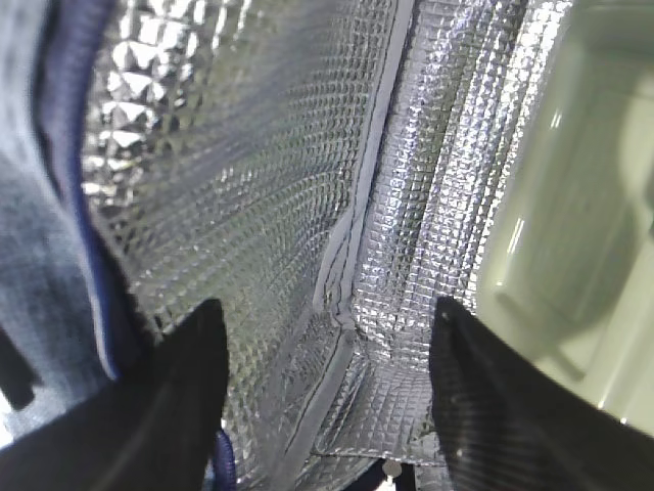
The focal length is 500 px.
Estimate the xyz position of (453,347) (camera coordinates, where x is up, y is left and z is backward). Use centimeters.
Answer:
(-2.4, -2.4, -9.9)

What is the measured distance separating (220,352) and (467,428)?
0.054 meters

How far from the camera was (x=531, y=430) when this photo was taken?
6.9 centimetres

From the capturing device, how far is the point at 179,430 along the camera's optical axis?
0.281 ft

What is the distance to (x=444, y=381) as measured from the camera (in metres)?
0.105

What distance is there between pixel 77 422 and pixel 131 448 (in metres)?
0.012

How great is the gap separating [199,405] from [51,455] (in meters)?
0.037

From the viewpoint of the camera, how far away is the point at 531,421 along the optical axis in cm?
7.1

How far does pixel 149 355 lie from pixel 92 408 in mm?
16

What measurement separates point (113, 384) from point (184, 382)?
0.012m

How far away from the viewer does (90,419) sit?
7.1 centimetres

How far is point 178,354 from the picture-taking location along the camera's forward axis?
9.0cm

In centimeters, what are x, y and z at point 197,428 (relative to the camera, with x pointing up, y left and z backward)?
(-3.8, 2.5, -9.7)

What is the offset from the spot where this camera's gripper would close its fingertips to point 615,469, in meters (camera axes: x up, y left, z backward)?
(-0.003, -0.034, 0.063)

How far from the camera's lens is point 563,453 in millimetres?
62

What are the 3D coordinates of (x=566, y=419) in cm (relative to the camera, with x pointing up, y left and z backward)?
(-2.7, -3.3, -7.1)

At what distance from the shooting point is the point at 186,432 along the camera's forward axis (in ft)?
0.294

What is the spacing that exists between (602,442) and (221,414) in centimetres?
7.8

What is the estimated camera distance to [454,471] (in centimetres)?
10.0
